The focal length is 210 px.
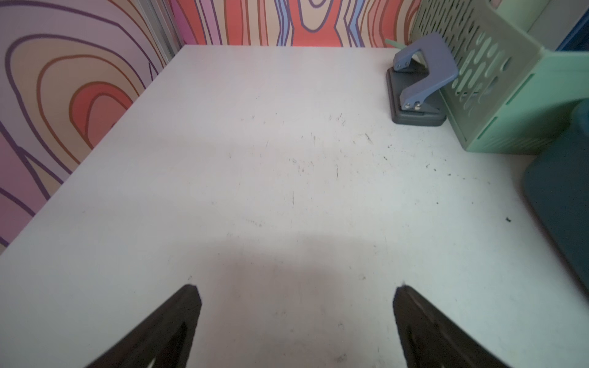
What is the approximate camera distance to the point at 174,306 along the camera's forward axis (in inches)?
3.12

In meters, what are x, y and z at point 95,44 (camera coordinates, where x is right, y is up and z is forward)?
(-0.260, 0.166, 0.267)

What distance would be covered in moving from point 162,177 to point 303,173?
0.141m

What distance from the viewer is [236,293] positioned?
145mm

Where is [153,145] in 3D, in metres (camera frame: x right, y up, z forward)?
(-0.161, 0.038, 0.233)

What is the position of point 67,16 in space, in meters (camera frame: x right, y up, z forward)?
(-0.264, 0.178, 0.238)

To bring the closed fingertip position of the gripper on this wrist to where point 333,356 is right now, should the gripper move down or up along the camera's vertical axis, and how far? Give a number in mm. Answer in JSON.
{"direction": "down", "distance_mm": 49}

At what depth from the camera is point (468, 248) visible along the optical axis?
0.513 feet

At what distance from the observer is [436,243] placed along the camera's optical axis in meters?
0.160

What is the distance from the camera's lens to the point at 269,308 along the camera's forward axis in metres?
0.140

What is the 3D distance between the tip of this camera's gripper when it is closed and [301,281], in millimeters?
56

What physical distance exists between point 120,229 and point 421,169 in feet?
0.915

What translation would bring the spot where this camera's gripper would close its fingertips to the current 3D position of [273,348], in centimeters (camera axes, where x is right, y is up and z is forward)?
(-1.4, -4.7, 3.2)

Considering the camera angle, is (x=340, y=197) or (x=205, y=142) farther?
(x=205, y=142)

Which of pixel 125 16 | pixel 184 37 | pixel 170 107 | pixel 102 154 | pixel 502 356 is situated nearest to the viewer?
pixel 502 356

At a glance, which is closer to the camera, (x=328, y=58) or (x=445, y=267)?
(x=445, y=267)

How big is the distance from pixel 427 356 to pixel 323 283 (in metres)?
0.075

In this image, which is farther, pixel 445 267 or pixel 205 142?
pixel 205 142

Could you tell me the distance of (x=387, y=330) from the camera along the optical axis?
130 millimetres

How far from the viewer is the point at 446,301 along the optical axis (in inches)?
5.43

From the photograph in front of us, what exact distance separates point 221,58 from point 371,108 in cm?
26.9

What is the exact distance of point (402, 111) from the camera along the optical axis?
229mm

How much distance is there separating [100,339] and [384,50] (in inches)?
18.28

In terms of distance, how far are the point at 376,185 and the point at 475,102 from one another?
4.75 inches

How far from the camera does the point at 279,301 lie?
141mm

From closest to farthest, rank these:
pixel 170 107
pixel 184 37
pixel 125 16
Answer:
pixel 170 107 < pixel 125 16 < pixel 184 37

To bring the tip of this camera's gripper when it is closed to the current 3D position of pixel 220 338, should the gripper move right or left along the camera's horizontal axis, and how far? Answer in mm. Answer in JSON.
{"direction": "left", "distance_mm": 48}
